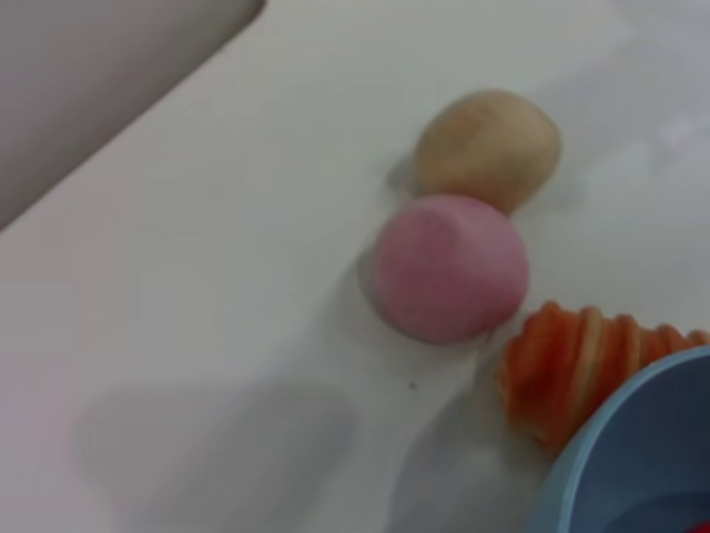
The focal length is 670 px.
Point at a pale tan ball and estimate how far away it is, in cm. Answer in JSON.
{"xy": [489, 149], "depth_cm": 28.3}
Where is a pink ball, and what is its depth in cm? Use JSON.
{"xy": [450, 269], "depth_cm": 25.5}
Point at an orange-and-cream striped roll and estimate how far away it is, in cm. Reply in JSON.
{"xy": [577, 361], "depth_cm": 23.6}
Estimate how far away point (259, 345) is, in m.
0.282
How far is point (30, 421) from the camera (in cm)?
26.4
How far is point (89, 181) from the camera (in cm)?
32.6
